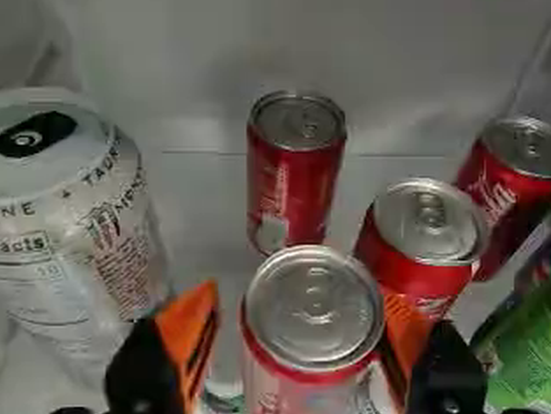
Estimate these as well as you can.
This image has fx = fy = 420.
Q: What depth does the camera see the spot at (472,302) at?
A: 27.2 cm
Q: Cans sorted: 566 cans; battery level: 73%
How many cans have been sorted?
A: 566 cans have been sorted.
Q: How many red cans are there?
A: Four red cans.
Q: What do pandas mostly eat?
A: Pandas mostly eat bamboo.
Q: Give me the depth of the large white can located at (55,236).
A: 12.8 cm
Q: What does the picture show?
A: A gripper with orange-tipped fingers reaches toward several drink cans on a pale surface, including red cans, a large white one and a green one.
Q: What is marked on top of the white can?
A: It has a black tab area with a white swirl-like mark on it.
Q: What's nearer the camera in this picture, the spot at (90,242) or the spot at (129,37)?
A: the spot at (90,242)
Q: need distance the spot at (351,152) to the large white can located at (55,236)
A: 30.8 cm
